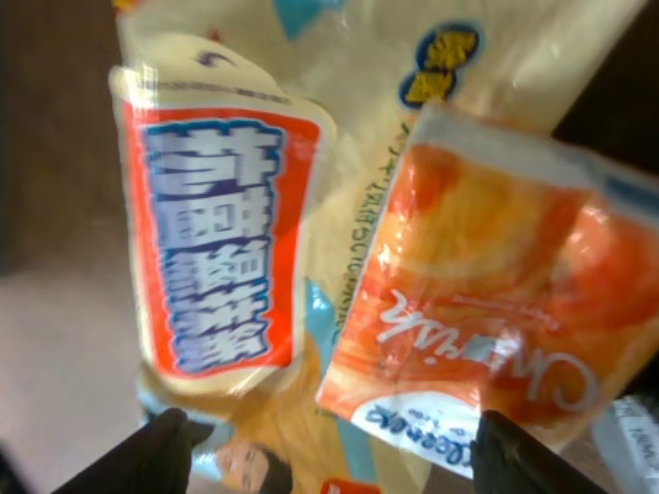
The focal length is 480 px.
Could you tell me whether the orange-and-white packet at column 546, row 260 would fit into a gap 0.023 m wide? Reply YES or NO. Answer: NO
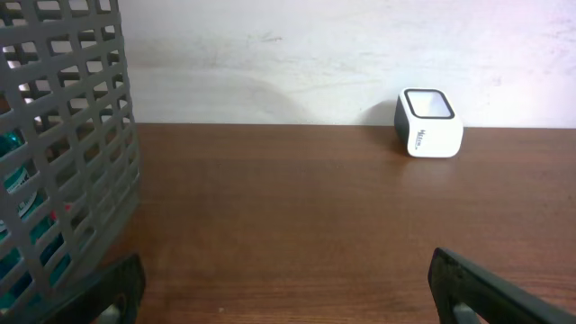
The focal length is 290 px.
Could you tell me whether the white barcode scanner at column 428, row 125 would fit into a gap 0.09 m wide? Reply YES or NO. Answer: NO
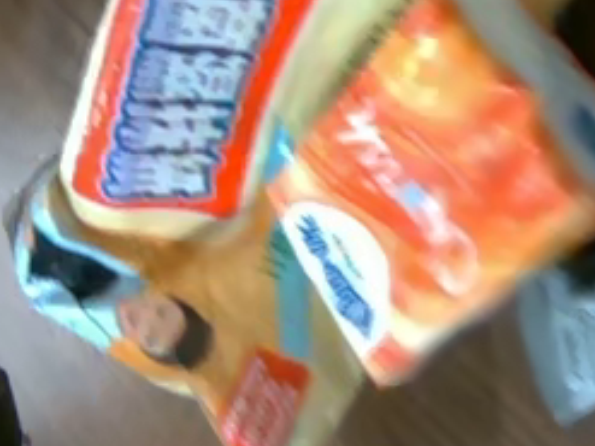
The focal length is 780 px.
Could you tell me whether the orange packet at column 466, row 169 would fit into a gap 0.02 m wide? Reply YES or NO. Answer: NO
